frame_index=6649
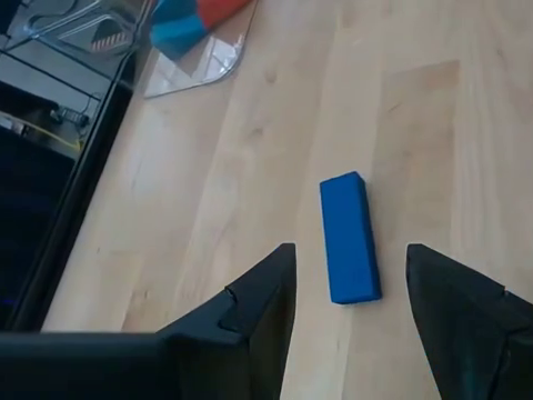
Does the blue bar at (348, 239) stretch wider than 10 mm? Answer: Yes.
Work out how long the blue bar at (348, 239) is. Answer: 73 mm.
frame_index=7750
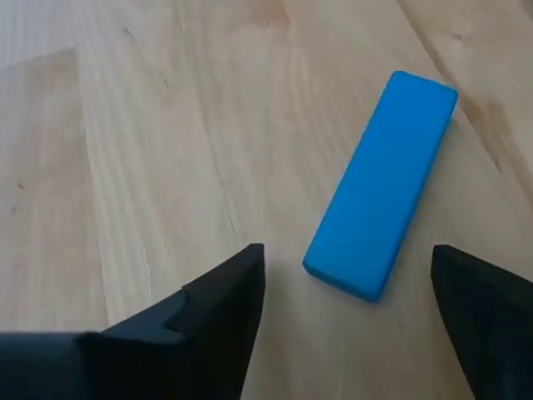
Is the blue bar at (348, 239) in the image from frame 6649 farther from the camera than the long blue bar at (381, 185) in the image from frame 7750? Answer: Yes.
